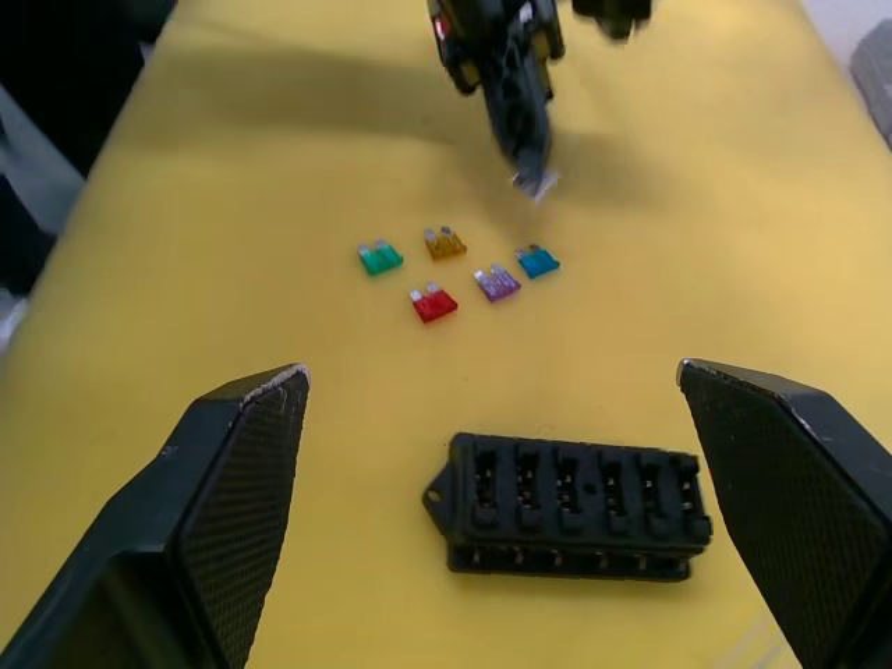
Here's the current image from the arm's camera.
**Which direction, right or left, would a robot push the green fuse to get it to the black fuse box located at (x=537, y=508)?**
Right

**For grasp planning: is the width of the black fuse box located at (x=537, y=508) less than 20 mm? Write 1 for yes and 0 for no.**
0

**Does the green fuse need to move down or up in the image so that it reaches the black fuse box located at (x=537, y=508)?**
Down

